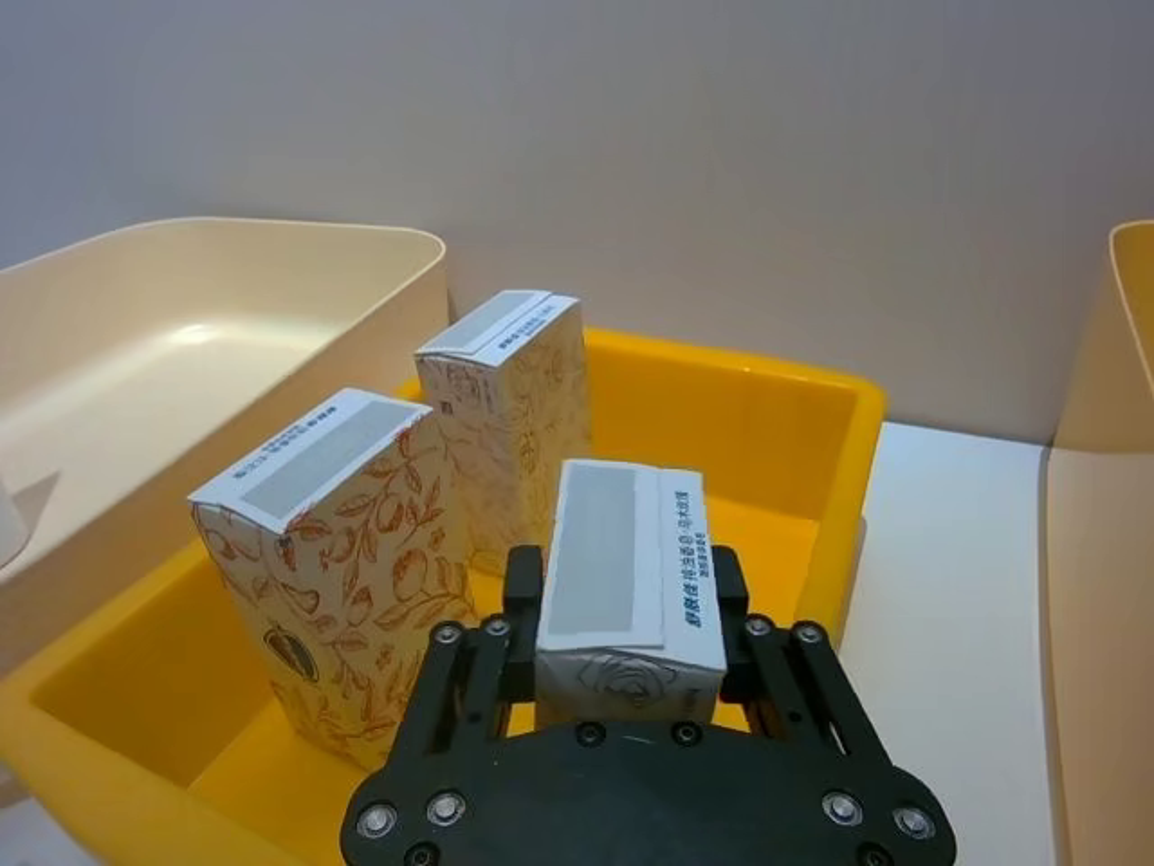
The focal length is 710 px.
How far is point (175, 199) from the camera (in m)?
0.501
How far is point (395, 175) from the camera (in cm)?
41.9
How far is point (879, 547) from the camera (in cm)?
30.0
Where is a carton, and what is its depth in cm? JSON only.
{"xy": [330, 531], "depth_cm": 17.8}
